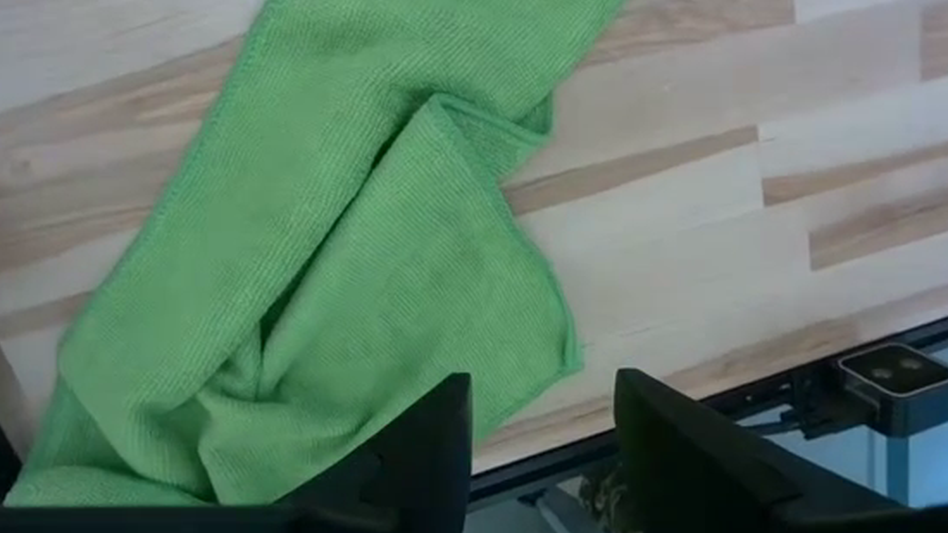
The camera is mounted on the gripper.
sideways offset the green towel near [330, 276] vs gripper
0.076 m left
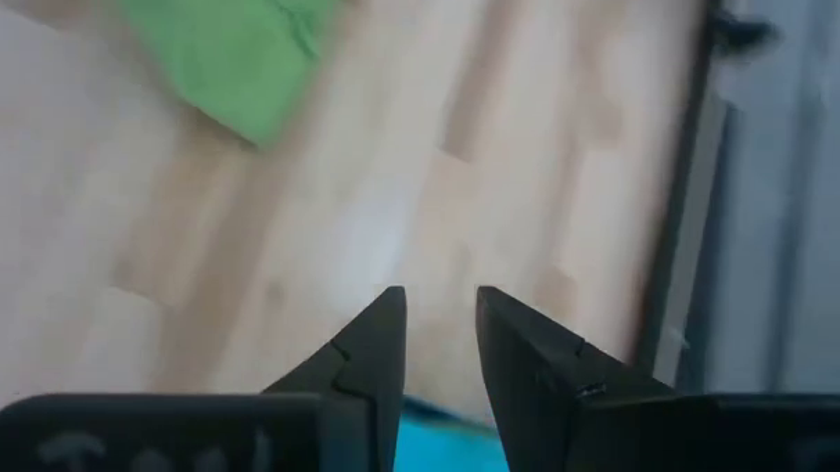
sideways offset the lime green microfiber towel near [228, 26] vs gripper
0.136 m left
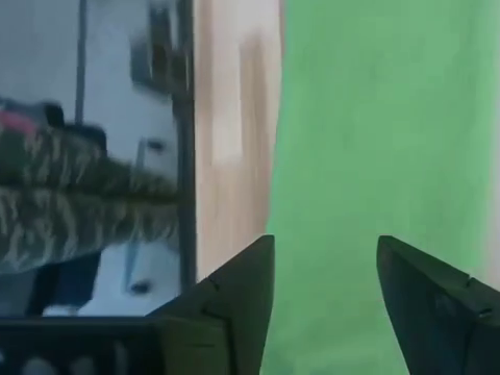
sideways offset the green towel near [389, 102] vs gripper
0.059 m right
